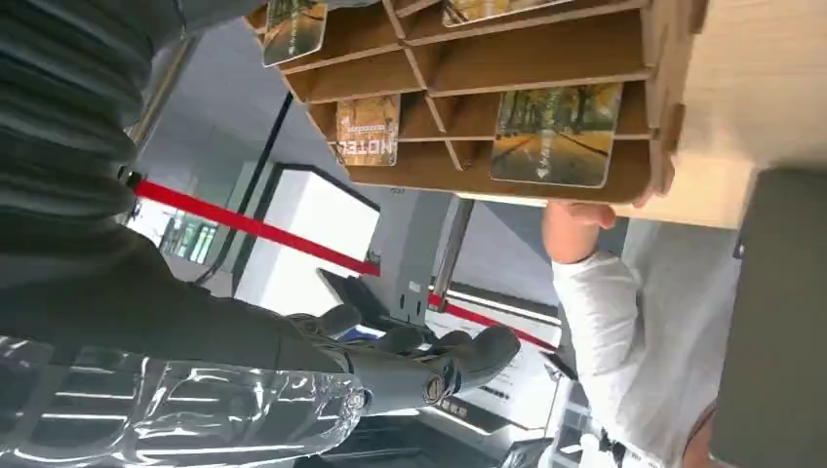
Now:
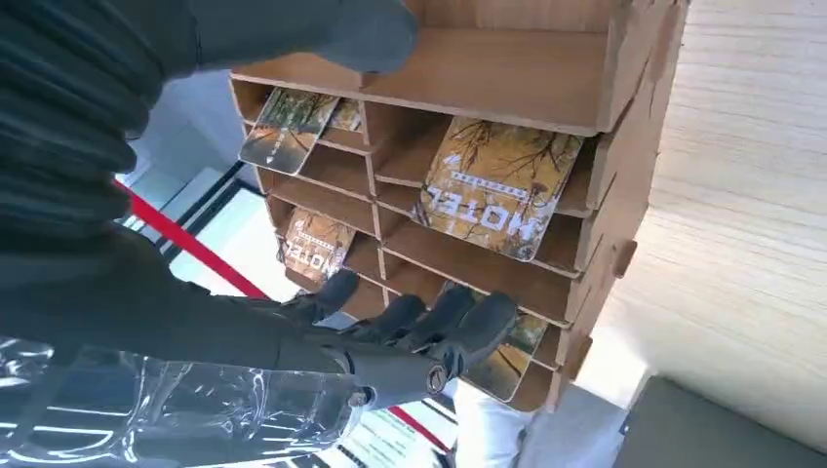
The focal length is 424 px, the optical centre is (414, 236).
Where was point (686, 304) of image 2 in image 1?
[785, 56]
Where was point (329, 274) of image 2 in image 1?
[389, 152]
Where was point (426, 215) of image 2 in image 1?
[460, 13]
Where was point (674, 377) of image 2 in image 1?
[788, 163]
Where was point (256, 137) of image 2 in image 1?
[272, 38]
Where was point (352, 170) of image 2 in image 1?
[376, 26]
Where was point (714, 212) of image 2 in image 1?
out of view
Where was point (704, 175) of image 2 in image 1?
out of view
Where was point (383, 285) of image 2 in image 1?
[444, 137]
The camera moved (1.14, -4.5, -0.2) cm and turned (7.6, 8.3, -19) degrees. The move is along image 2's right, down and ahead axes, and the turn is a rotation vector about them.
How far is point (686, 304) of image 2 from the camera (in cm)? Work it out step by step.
Match in image 1: (785, 56)
Lens distortion: small
Without the rotation = (785, 56) rotated by (-7.6, -8.3, 19) degrees = (705, 236)
Parallax in y = 236 − 304 = -68 px
Pixels from centre = 236 − 236 = 0 px
Depth = (focal length × move down − pixels from centre × move ahead) / parallax = (424 × (-4.5) − 0 × (-0.2)) / (-68) = (-1908 − 0) / (-68) = -1908 / (-68) = 28.1 cm
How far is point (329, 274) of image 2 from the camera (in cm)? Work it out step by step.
Match in image 1: (389, 152)
Lens distortion: small
Without the rotation = (389, 152) rotated by (-7.6, -8.3, 19) degrees = (348, 194)
Parallax in y = 194 − 274 = -80 px
Pixels from centre = 194 − 236 = -42 px
Depth = (focal length × move down − pixels from centre × move ahead) / parallax = (424 × (-4.5) − (-42) × (-0.2)) / (-80) = (-1908 − 8.4) / (-80) = -1916.4 / (-80) = 24.0 cm
